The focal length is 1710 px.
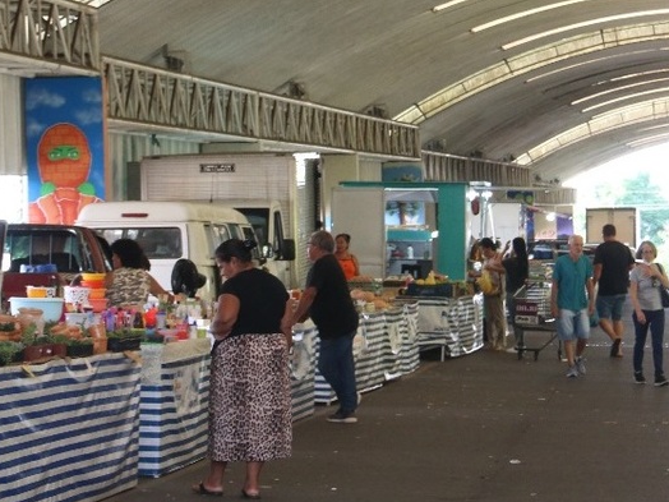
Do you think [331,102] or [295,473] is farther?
[331,102]

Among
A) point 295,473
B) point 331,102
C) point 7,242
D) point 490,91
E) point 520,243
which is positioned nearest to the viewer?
point 295,473

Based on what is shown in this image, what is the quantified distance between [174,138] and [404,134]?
12.8 meters

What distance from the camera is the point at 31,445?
9635 millimetres

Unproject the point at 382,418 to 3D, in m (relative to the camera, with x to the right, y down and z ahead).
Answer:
(0.44, 1.54, 15.70)

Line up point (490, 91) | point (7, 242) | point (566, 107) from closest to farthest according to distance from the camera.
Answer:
point (7, 242) < point (490, 91) < point (566, 107)

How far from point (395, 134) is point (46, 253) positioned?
25.3m

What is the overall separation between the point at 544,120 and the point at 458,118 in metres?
10.6

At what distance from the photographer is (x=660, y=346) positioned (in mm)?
19174

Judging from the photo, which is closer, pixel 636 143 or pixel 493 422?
pixel 493 422

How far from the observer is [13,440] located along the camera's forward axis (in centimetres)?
938

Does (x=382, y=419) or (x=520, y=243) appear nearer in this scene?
(x=382, y=419)

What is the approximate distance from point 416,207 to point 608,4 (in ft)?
31.3

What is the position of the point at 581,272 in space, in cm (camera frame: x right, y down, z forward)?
(301, 27, 2071)

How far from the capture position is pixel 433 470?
12.1m

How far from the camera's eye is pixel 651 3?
38.1 meters

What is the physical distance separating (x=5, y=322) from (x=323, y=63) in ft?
80.9

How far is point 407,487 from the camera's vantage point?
443 inches

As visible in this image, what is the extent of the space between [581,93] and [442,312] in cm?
3247

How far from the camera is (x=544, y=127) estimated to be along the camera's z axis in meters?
60.7

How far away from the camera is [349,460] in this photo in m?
12.6

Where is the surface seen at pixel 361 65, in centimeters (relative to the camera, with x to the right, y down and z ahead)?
(59, -396, 3649)

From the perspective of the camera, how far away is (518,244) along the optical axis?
92.6ft
